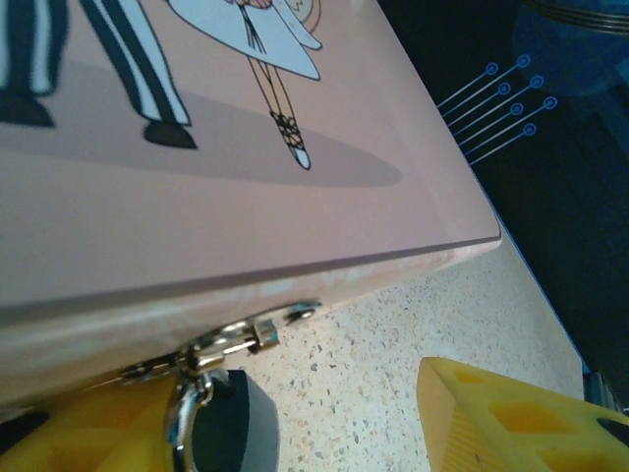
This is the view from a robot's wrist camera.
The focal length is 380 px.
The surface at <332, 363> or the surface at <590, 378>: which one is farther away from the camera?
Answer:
The surface at <590, 378>.
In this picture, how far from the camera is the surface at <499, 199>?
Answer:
About 23.9 inches.
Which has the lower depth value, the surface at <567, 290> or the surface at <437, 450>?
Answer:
The surface at <437, 450>.
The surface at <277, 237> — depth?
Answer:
About 2.4 inches.
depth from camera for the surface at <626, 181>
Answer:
About 20.3 inches.
